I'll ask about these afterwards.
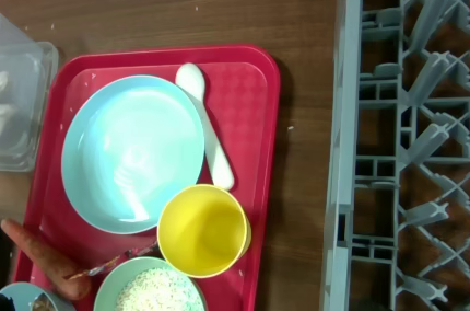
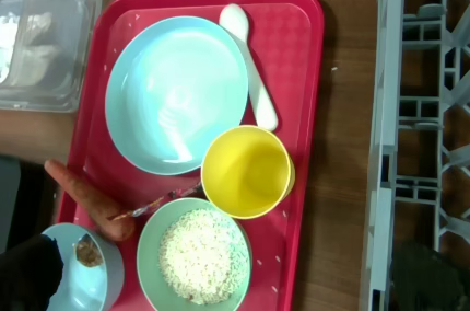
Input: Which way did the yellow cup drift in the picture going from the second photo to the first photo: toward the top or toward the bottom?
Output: toward the bottom
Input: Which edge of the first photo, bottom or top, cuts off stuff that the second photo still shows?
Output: bottom
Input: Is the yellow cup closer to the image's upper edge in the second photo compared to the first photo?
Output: yes
